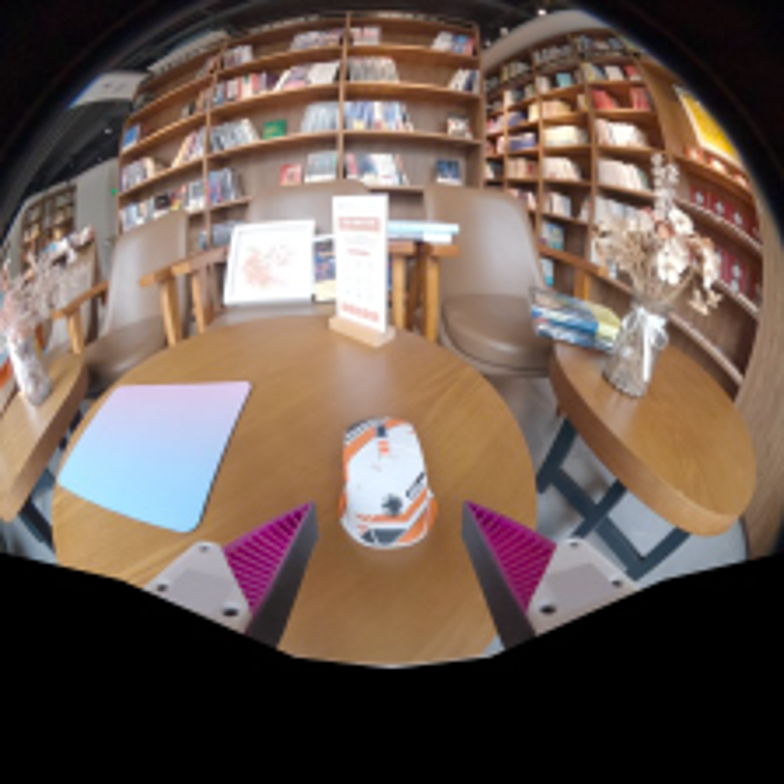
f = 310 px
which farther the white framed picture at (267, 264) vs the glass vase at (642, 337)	The white framed picture.
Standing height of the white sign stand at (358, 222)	0.20 m.
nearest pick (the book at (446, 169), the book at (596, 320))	The book at (596, 320).
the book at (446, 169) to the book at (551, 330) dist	1.67 m.
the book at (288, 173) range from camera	1.54 m.
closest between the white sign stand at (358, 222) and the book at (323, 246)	The white sign stand.
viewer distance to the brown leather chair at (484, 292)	1.00 m.
